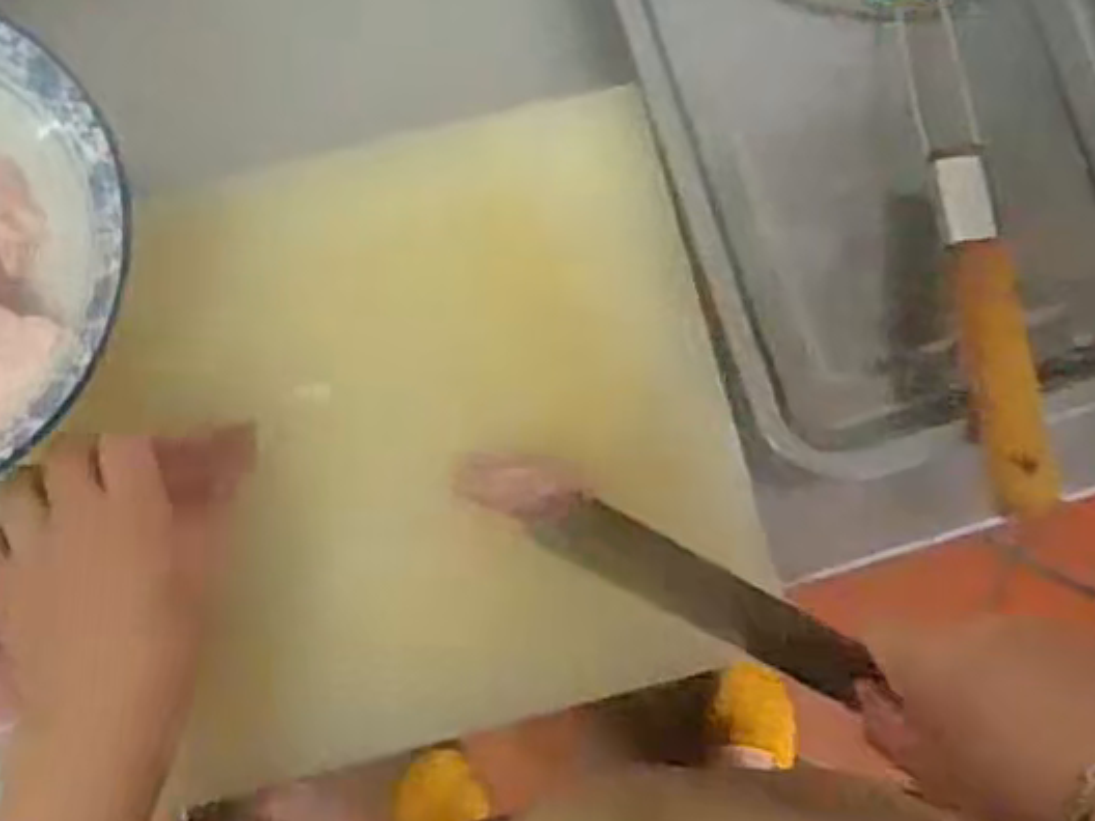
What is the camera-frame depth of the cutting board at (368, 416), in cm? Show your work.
Edge pixels: (75, 431), (689, 268)
Physical size across the line of sight: about 28.5 cm
Apparent size = sqrt((689 - 75)^2 + (431 - 268)^2) = 635 px
Focal length: about 1250 px
Distance = focal length * physical size / apparent size = 1250 * 28.5 / 635 = 56.1 cm
